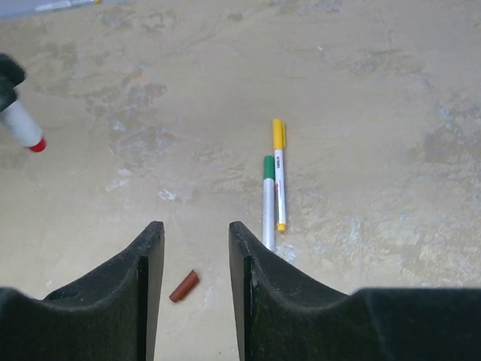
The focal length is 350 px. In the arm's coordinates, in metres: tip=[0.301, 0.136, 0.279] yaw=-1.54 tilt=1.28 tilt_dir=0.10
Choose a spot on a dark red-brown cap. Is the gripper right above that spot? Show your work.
Dark red-brown cap: at (183, 285)
Where the gripper would land: (253, 290)
Gap right in the picture ≈ -0.078 m
Gap up in the picture ≈ 0.006 m
Picture right, in the arm's axes = (cos(yaw), sin(yaw)) = (cos(-1.54), sin(-1.54)) = (0.031, -1.000)
Picture up, in the arm's axes = (-sin(yaw), cos(yaw)) = (1.000, 0.031)
Move = gap right × picture right + gap up × picture up = -0.078 × (0.031, -1.000) + 0.006 × (1.000, 0.031) = (0.004, 0.078) m
Target = tip + move = (0.301, 0.136) + (0.004, 0.078) = (0.305, 0.214) m
Length of the move = √(0.004² + 0.078²) = 0.078 m
Lined up (within 0.02 m)? 0.078 ≥ 0.02, so no
